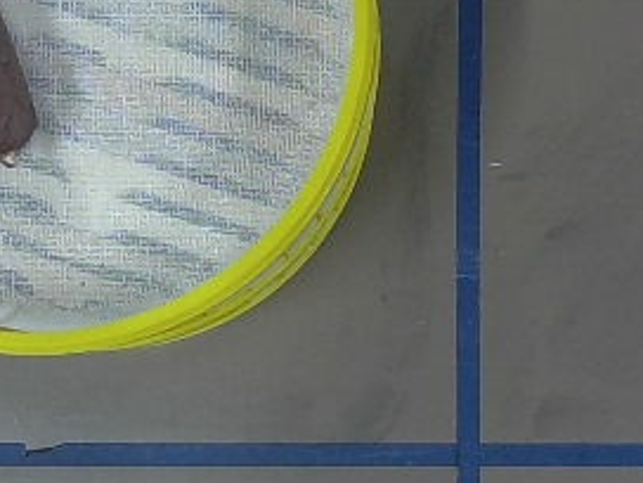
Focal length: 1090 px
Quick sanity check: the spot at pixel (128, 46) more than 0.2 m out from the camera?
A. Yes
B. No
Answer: A.
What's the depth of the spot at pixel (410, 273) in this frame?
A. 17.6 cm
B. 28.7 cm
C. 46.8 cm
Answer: C.
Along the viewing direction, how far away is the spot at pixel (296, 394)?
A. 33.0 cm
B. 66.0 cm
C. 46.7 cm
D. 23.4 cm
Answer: C.
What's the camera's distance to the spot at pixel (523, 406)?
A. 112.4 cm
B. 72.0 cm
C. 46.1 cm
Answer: C.
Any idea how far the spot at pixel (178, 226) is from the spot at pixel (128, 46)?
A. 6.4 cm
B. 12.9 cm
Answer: A.
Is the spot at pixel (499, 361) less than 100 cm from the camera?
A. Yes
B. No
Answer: A.
